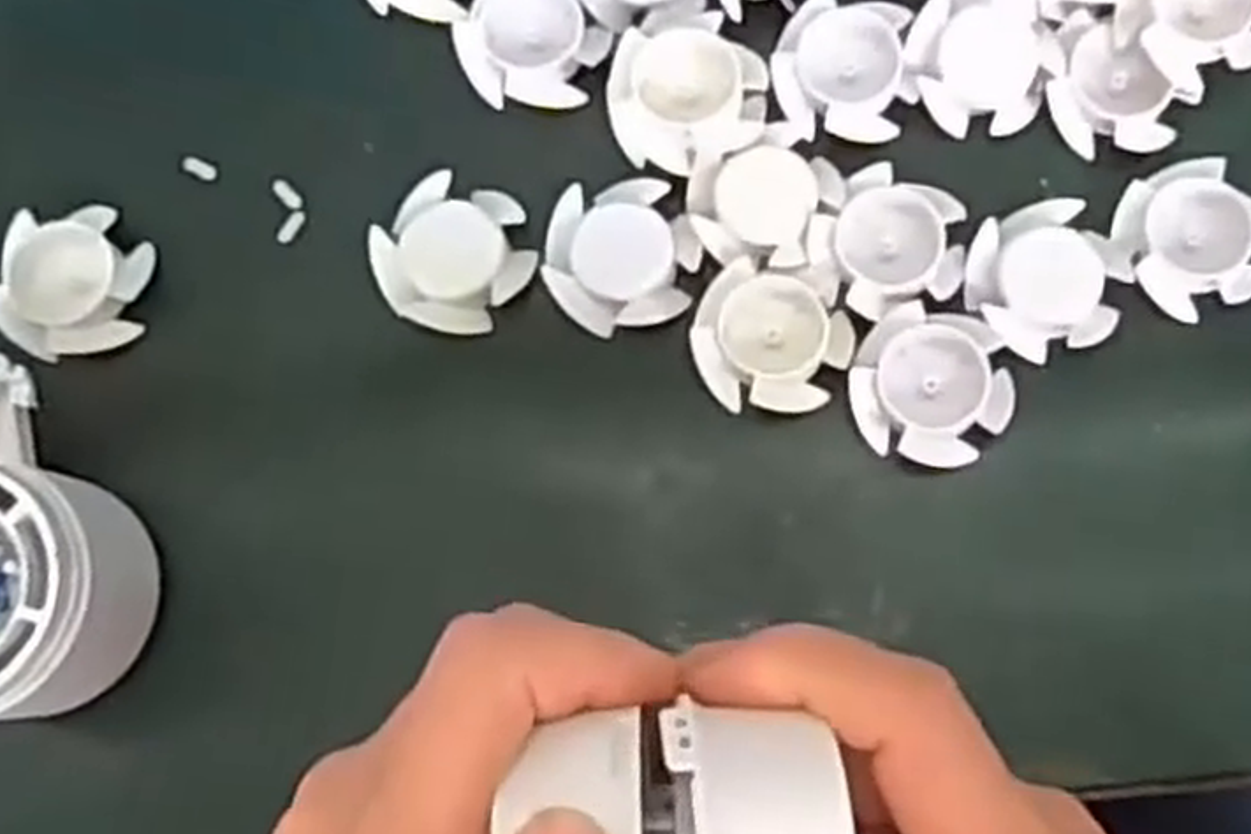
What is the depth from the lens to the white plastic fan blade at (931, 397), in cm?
35.1
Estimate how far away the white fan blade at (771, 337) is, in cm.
35.5
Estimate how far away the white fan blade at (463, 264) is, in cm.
36.3
